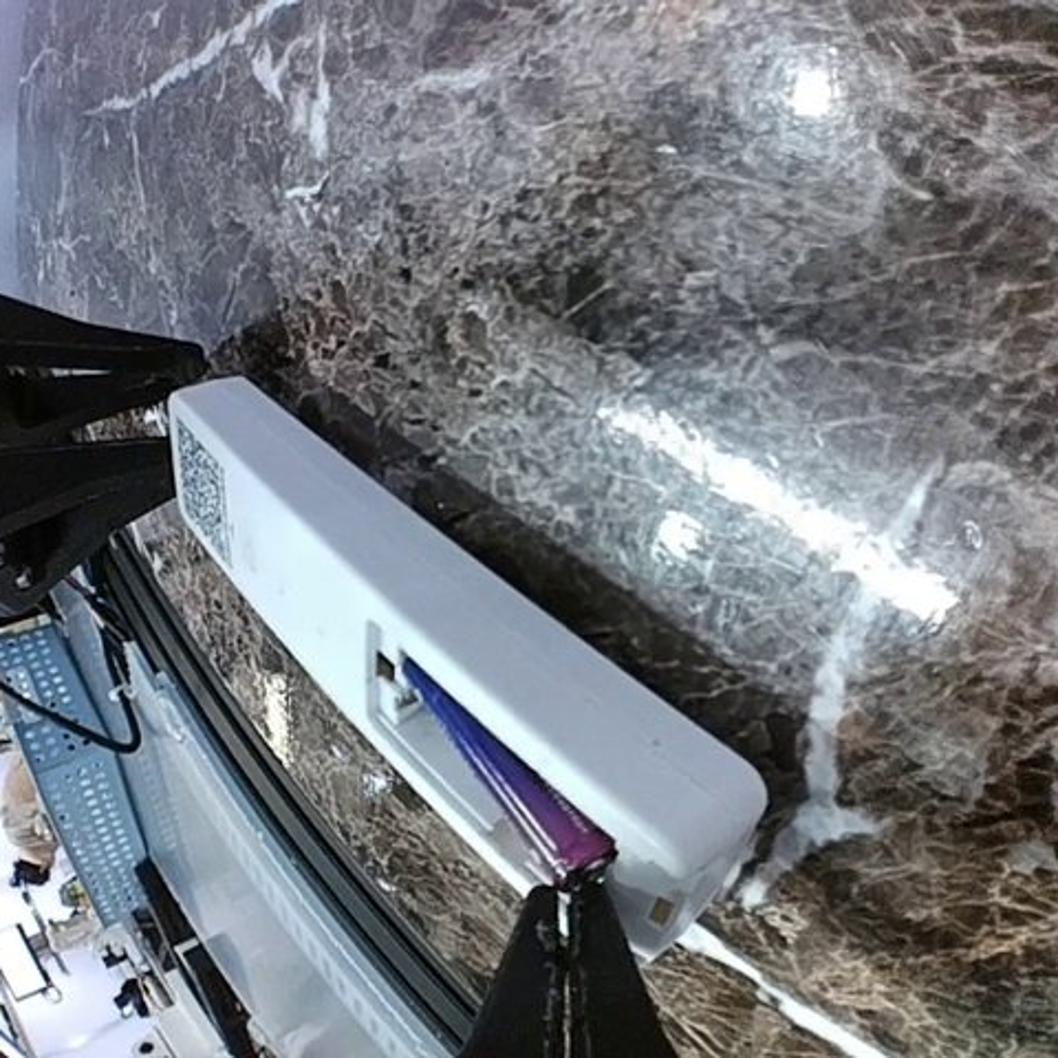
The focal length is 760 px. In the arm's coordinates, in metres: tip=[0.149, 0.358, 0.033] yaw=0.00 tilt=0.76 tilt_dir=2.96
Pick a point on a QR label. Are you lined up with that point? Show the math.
QR label: at (199, 472)
Spot straight below the gripper: (666, 834)
Offset right in the image ≈ -0.108 m
Offset up in the image ≈ 0.044 m
Image right, in the arm's axes = (cos(yaw), sin(yaw)) = (cos(0.00), sin(0.00)) = (1.000, 0.000)
Image up, in the arm's axes = (-sin(yaw), cos(yaw)) = (0.000, 1.000)
Move = offset right · image right + offset up · image up = -0.108 · (1.000, 0.000) + 0.044 · (0.000, 1.000) = (-0.108, 0.044) m
Target = tip + move = (0.149, 0.358) + (-0.108, 0.044) = (0.041, 0.402) m
Distance to move = √((-0.108)² + 0.044²) = 0.117 m
Lined up (within 0.02 m)? 0.117 ≥ 0.02, so no
